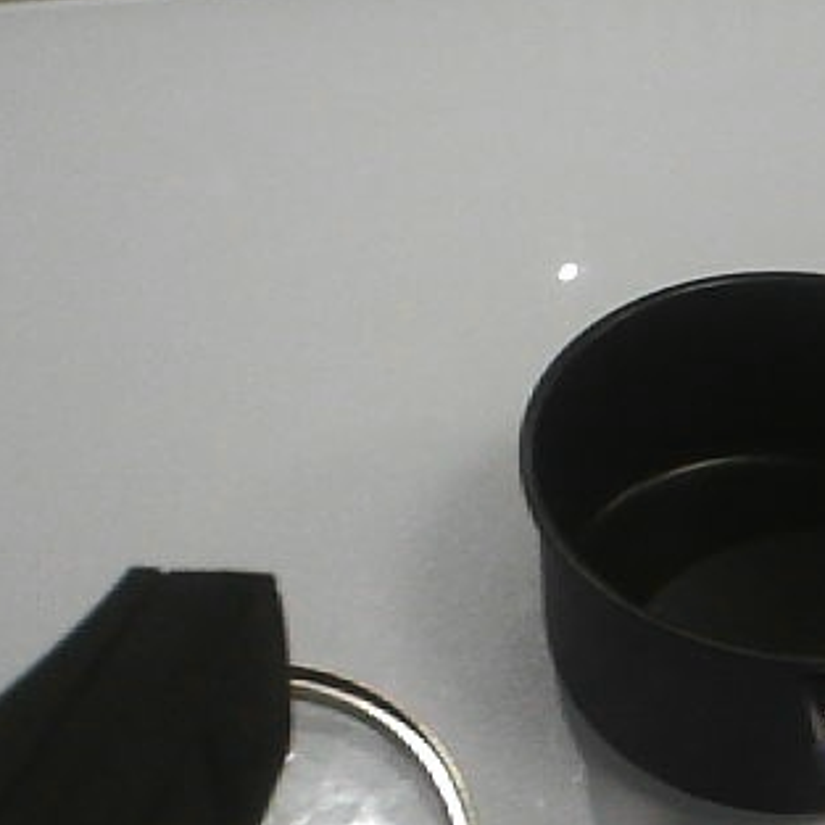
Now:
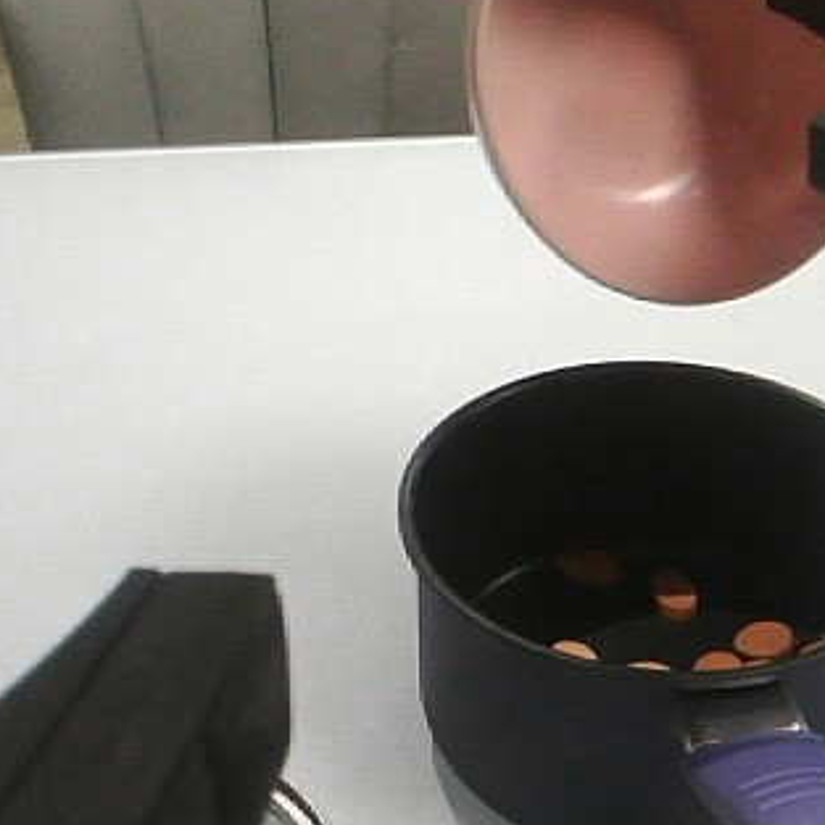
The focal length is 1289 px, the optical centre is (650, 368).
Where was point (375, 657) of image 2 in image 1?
[498, 574]
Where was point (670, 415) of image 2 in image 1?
[801, 327]
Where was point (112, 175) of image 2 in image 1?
[216, 13]
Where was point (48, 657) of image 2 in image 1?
on the gripper
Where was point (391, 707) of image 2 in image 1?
[515, 630]
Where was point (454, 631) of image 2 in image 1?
[576, 592]
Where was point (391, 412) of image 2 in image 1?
[507, 292]
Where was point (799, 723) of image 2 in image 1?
out of view
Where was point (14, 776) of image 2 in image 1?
on the gripper
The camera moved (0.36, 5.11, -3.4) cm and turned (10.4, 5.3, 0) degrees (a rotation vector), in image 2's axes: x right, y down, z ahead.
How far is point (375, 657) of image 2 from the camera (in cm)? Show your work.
Same point in image 1: (498, 574)
Lens distortion: small
Without the rotation = (498, 574) rotated by (-10.4, -5.3, 0) degrees = (365, 830)
Parallax in y = 830 - 657 = 173 px
Pixels from centre = 830 - 368 = 462 px
Depth = (focal length · move down - pixels from centre · move ahead) / parallax = (1289 · 5.11 - 462 · (-3.4)) / 173 = (6586.79 - (-1570.8)) / 173 = 8157.59 / 173 = 47.2 cm
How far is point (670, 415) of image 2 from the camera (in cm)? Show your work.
Same point in image 1: (801, 327)
Lens distortion: small
Without the rotation = (801, 327) rotated by (-10.4, -5.3, 0) degrees = (682, 562)
Parallax in y = 562 - 415 = 147 px
Pixels from centre = 562 - 368 = 194 px
Depth = (focal length · move down - pixels from centre · move ahead) / parallax = (1289 · 5.11 - 194 · (-3.4)) / 147 = (6586.79 - (-659.6)) / 147 = 7246.39 / 147 = 49.3 cm
